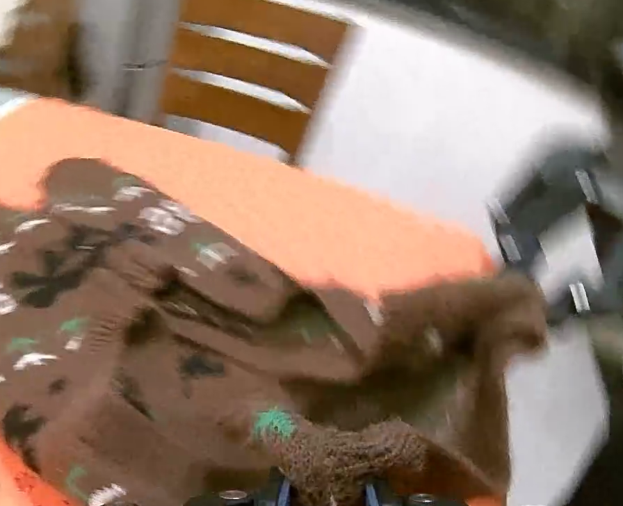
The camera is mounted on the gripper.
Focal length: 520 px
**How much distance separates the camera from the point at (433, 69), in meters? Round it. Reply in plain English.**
The camera is separated from the point at (433, 69) by 1.69 m.

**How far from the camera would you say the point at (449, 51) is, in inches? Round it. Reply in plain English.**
In camera coordinates, the point at (449, 51) has a depth of 65 in.

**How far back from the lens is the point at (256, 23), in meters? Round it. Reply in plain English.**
From where the picture was taken, the point at (256, 23) is about 1.11 m away.

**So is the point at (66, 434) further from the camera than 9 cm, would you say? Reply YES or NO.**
YES

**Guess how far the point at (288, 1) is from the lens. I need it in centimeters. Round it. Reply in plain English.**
Looking through the camera, the point at (288, 1) is about 165 cm away.

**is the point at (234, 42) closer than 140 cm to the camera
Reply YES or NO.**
YES

